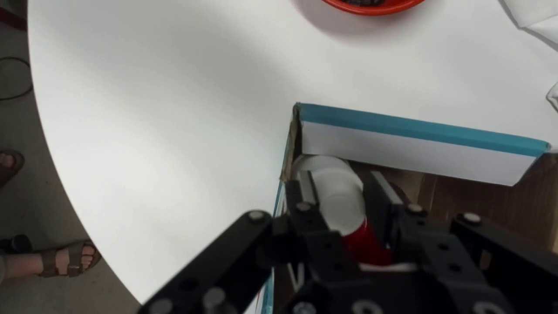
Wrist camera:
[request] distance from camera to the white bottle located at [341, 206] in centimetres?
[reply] Around 16.4 centimetres.
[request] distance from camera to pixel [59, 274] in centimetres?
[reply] Around 103.5 centimetres.
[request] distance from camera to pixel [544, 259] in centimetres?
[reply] Around 10.0 centimetres.
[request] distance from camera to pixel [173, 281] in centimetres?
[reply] Around 8.8 centimetres.
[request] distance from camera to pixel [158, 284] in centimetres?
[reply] Around 36.1 centimetres.
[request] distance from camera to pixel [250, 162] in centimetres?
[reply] Around 34.8 centimetres.
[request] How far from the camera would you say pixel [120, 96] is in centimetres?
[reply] Around 34.6 centimetres.
